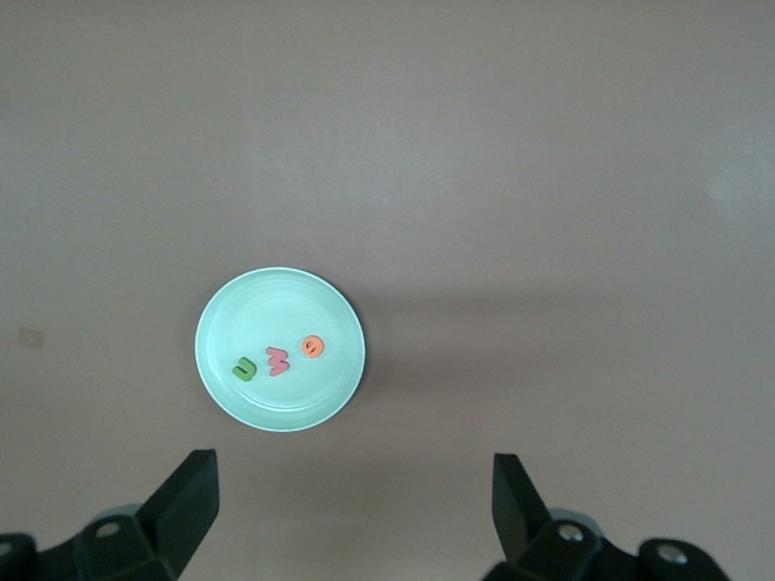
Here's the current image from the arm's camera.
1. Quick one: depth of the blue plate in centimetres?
About 57.3 centimeters.
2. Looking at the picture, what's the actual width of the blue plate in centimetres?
About 19.9 centimeters.
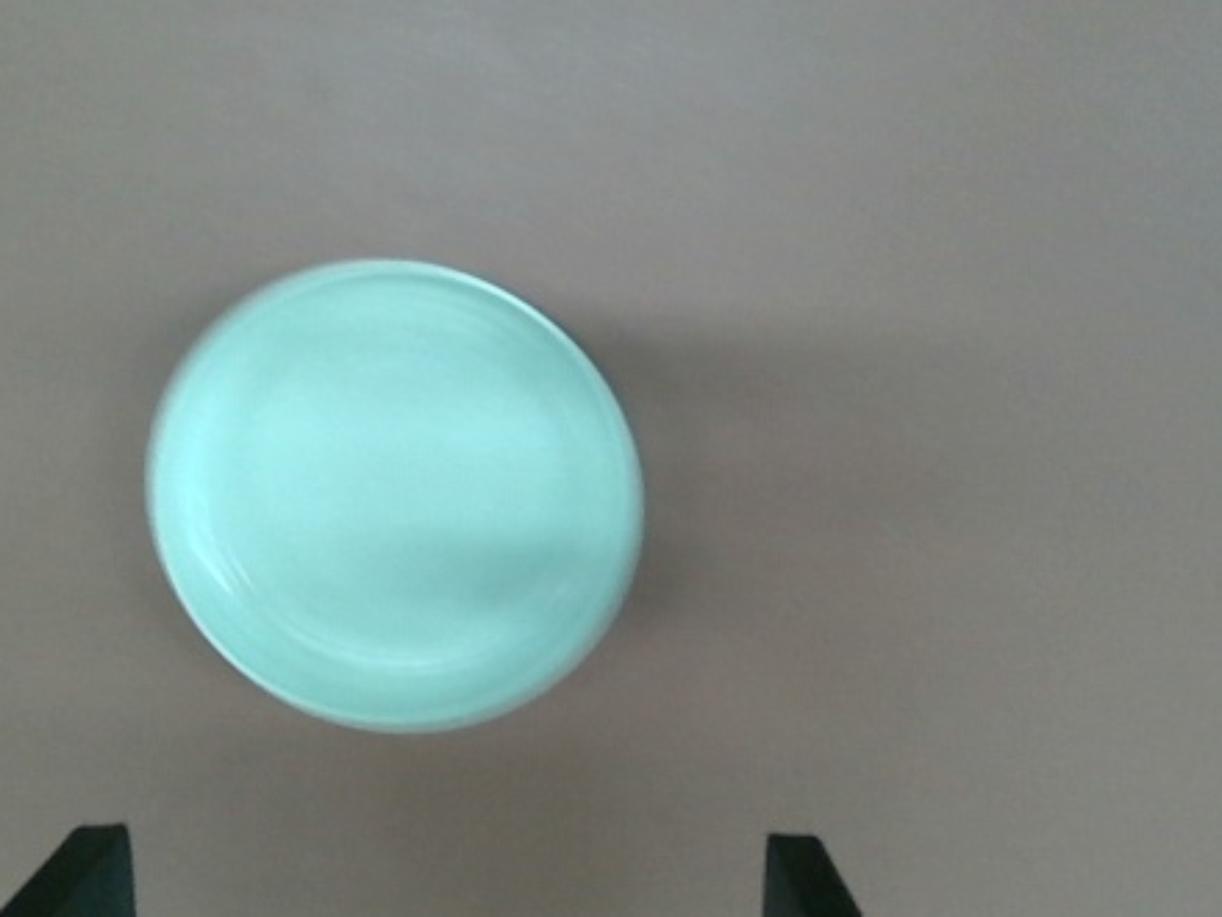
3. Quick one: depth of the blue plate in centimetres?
About 46.1 centimeters.
